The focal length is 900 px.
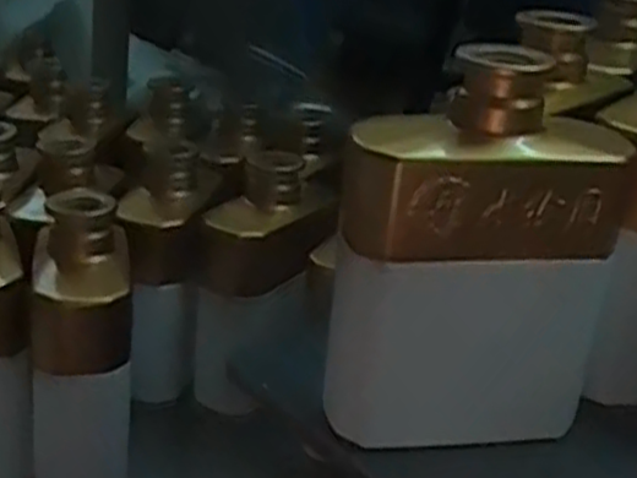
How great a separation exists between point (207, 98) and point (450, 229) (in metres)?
0.396

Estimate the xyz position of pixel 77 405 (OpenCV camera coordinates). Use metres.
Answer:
(-0.126, 0.087, 0.470)

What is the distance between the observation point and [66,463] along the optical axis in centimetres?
48.7

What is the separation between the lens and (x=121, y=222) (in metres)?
0.529

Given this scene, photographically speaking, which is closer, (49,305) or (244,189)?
(49,305)

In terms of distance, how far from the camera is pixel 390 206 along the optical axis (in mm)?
336

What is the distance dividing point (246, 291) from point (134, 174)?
0.349ft

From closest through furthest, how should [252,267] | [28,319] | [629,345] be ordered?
[629,345] → [28,319] → [252,267]

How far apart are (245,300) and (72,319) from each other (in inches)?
5.71

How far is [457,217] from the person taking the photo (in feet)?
1.114

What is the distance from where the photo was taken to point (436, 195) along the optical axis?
13.15 inches

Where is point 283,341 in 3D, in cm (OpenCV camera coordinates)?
(-2.2, 6.5, 57.3)

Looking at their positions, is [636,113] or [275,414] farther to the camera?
[275,414]

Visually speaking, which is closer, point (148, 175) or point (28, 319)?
point (28, 319)

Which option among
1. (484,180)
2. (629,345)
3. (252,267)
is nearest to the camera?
(484,180)

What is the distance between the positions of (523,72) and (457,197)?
51 mm

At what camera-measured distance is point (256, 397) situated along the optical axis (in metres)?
0.590

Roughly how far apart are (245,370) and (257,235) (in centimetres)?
9.6

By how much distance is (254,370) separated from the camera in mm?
583

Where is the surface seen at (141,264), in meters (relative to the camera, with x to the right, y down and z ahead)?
(-0.108, 0.015, 0.546)

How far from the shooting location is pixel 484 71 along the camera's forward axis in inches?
13.40

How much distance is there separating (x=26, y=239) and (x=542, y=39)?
0.283 m

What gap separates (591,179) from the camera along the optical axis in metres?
0.346
